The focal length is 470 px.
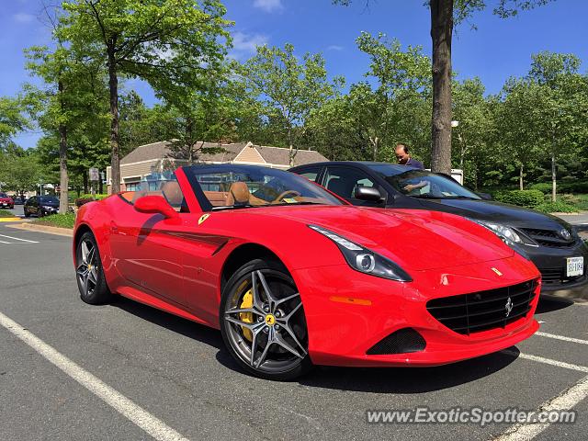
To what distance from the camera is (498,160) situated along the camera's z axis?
126ft

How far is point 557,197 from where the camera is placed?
120 feet

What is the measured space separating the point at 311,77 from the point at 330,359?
2995 cm

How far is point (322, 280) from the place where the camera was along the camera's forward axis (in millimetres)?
2535

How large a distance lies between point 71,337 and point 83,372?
89cm

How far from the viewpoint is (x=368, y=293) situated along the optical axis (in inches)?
95.1

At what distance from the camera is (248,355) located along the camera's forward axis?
2.96 m

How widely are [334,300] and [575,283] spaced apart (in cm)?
326

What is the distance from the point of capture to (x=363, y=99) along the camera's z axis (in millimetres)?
28234

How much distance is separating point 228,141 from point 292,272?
30641 millimetres

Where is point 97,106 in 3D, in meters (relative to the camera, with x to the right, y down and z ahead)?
(-8.32, -4.85, 20.05)

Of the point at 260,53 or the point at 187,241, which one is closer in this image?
the point at 187,241

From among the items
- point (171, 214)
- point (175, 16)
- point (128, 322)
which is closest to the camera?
point (171, 214)

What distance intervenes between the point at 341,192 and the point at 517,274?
3.26 m

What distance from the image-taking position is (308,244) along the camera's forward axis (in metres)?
2.67

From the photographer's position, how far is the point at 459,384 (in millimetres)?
2799

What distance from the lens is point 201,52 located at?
53.0 feet

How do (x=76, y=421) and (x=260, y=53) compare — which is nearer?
(x=76, y=421)

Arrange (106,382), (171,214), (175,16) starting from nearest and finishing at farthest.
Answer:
(106,382) < (171,214) < (175,16)

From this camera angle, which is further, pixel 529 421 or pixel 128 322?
pixel 128 322

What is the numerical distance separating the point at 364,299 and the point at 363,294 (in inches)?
1.1

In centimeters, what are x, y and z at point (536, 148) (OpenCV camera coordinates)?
(1658, -494, 3238)

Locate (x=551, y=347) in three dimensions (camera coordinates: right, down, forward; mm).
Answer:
(1966, 970, 3605)
